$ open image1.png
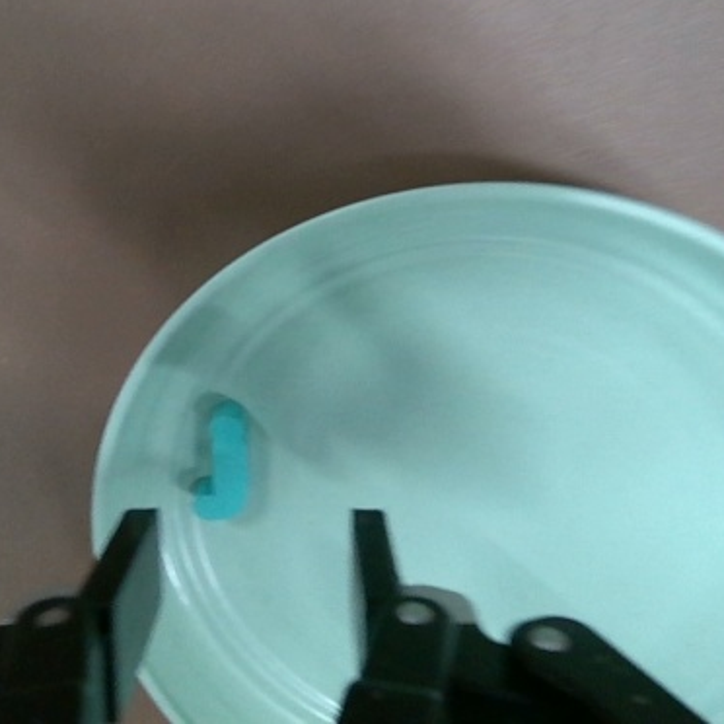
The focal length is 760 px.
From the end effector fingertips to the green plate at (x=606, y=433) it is ninety-three millimetres.
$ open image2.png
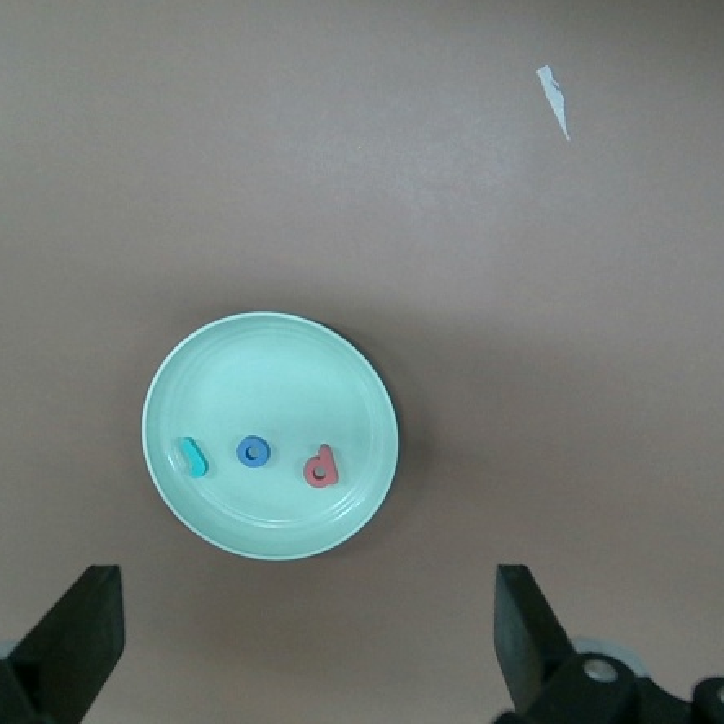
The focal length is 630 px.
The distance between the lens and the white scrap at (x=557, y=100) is four hundred forty-eight millimetres.
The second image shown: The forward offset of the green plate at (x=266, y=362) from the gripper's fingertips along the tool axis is three hundred thirty-four millimetres.
